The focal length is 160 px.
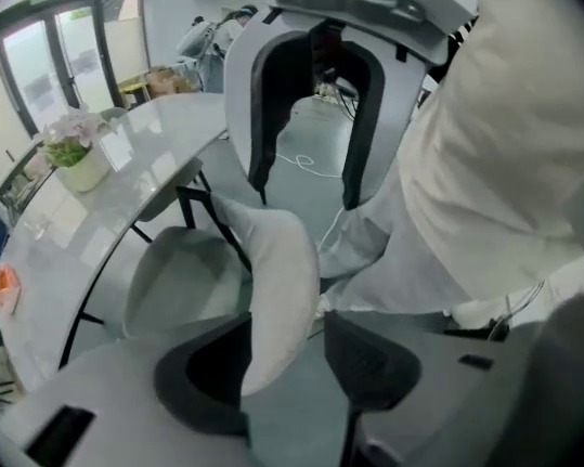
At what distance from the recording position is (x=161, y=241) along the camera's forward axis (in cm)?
51.3

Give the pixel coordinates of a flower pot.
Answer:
[74,152]

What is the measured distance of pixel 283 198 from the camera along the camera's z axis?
134.4cm

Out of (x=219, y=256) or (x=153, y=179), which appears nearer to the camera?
(x=153, y=179)

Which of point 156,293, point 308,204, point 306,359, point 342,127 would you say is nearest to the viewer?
point 156,293

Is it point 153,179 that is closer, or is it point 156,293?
point 153,179

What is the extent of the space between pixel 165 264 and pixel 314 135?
7.082 ft

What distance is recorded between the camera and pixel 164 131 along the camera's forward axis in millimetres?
388

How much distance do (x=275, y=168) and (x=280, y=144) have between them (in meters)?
0.443

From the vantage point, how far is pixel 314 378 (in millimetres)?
727

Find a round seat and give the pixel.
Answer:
(182,272)

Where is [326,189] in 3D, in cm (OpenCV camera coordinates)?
(31.9, -41.1, 146.4)

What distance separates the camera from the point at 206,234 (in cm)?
56.9

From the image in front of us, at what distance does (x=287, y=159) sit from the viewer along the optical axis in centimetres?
160.4

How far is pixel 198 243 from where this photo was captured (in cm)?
54.4

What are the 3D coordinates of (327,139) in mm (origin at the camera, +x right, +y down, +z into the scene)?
(469, -1244, 1960)

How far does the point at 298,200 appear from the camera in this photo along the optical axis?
135.2cm

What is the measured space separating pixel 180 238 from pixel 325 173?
4.645ft

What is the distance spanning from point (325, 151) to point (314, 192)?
73.2 centimetres

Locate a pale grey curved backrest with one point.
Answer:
(272, 281)

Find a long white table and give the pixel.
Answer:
(111, 184)
